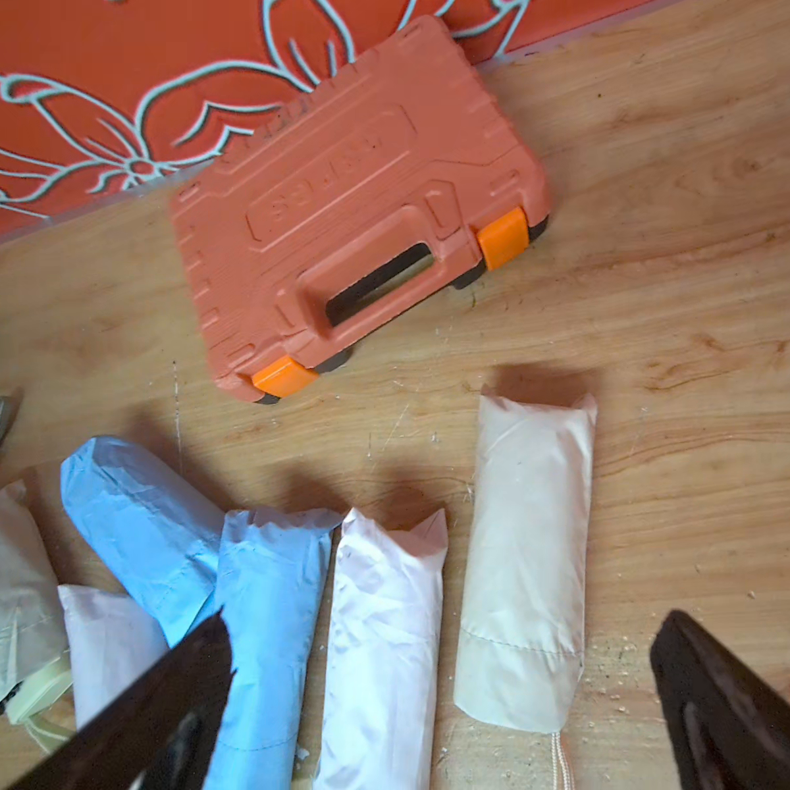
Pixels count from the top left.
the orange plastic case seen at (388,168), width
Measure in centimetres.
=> About 25.7 centimetres
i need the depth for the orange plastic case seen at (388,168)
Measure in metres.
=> About 0.318 metres
